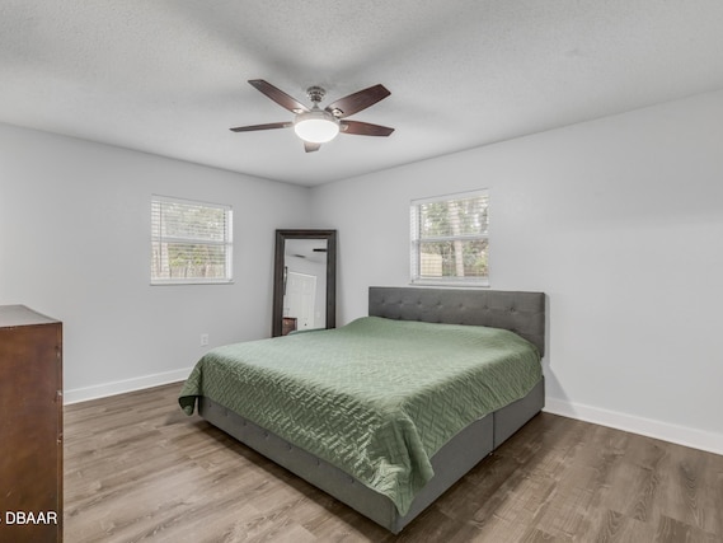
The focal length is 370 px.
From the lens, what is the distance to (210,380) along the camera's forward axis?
281cm

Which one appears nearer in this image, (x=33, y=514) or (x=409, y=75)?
(x=33, y=514)

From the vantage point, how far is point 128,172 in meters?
3.73

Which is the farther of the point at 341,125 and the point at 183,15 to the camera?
the point at 341,125

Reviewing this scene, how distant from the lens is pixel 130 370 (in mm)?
3753

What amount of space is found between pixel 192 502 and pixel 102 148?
10.8 ft

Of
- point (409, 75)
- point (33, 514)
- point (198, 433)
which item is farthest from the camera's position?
point (198, 433)

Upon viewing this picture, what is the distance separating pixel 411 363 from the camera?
254cm

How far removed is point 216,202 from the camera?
14.5 feet

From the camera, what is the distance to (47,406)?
1341 millimetres

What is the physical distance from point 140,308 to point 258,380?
2.19 meters

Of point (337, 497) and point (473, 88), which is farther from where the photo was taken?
point (473, 88)

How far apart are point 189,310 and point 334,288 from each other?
5.82ft

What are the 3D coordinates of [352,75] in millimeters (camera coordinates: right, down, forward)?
(-54, -1218, 2308)

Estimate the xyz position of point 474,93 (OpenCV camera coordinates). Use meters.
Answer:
(0.79, -1.24, 2.58)

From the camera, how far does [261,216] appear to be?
4854mm

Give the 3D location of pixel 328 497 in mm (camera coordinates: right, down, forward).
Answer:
(-179, 1231, 2020)

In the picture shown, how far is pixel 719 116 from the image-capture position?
2.54 meters

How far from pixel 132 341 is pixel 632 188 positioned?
4.71 m

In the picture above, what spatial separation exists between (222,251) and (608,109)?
4.10 metres

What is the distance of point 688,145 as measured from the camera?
104 inches

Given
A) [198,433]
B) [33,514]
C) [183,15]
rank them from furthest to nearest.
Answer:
[198,433] > [183,15] > [33,514]

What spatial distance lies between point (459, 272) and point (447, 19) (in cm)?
252
